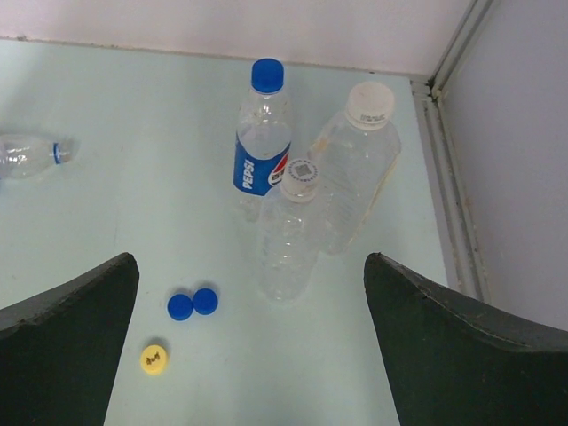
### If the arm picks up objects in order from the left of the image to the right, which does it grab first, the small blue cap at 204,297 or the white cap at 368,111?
The small blue cap

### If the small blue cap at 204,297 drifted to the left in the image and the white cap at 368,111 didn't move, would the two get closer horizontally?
No

